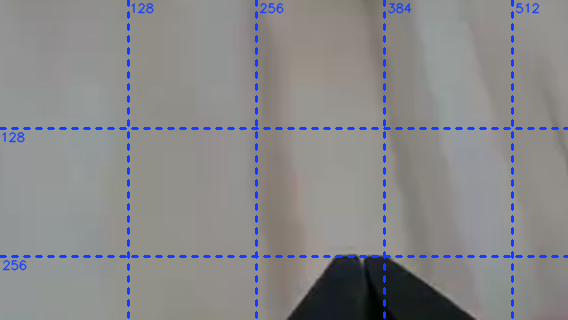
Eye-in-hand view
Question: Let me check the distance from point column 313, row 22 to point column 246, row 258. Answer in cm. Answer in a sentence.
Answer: The 3D distance between point column 313, row 22 and point column 246, row 258 comes to 10.1 centimetres.

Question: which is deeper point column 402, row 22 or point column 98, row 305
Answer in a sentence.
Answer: Comparing how far point column 402, row 22 and point column 98, row 305 are from the camera, the farther is point column 402, row 22.

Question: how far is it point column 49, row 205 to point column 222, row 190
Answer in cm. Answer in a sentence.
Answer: Measured in 3D, the distance from point column 49, row 205 to point column 222, row 190 is 5.3 centimetres.

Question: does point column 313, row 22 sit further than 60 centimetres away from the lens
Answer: No.

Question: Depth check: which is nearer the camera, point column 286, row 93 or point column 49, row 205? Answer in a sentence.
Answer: Looking at point column 286, row 93 and point column 49, row 205, what sits nearer the lens is point column 49, row 205.

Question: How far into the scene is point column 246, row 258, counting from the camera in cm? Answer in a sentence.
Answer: In camera coordinates, point column 246, row 258 has a depth of 19.9 centimetres.

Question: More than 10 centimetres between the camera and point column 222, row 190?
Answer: Yes.

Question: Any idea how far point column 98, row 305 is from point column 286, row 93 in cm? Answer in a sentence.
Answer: Measured point to point, point column 98, row 305 and point column 286, row 93 are 9.7 centimetres apart.

